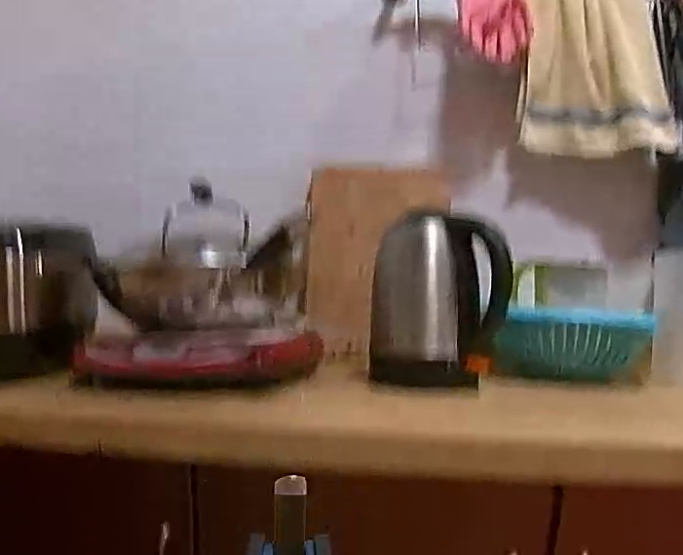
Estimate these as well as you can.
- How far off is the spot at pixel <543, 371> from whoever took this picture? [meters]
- Roughly 0.840 m.
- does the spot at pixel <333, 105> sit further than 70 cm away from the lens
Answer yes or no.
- Yes.
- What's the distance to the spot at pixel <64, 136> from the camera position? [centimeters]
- Roughly 120.8 cm.
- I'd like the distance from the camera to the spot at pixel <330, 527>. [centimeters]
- Roughly 54.3 cm.
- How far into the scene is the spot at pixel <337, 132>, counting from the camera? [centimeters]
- Roughly 112.9 cm.
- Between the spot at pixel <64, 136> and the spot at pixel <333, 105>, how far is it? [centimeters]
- Roughly 58.8 cm.
